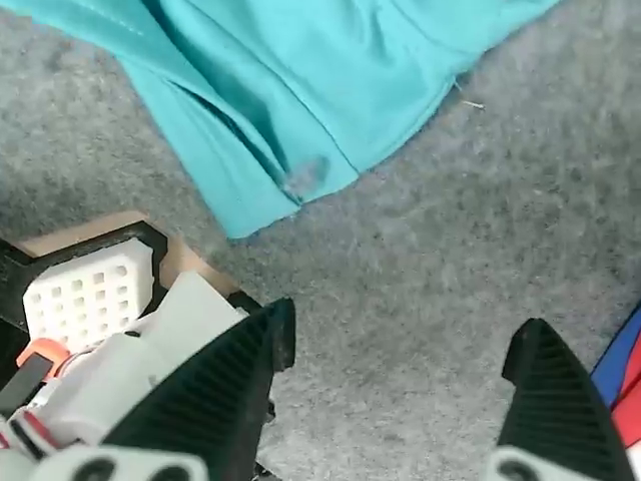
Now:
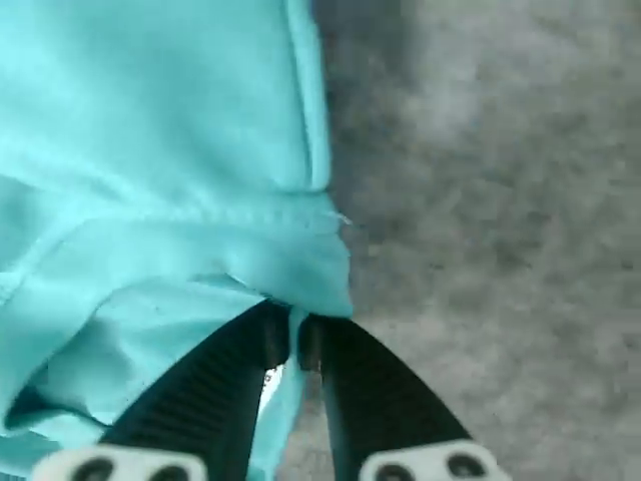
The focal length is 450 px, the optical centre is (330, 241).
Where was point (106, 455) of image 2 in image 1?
on the gripper
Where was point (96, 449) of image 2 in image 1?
on the gripper
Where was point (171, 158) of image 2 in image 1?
out of view
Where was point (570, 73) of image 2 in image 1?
out of view
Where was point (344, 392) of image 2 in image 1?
on the gripper
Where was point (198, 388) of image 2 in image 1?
on the gripper
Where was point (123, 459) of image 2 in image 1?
on the gripper
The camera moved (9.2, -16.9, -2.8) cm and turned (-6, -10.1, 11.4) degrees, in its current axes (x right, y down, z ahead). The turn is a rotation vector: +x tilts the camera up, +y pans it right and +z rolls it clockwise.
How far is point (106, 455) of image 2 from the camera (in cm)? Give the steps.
Same point in image 1: it moves with the camera, so can't triangulate
Estimated depth ≈ 7.3 cm
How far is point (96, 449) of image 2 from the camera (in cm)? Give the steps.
Same point in image 1: it moves with the camera, so can't triangulate
Estimated depth ≈ 7.4 cm
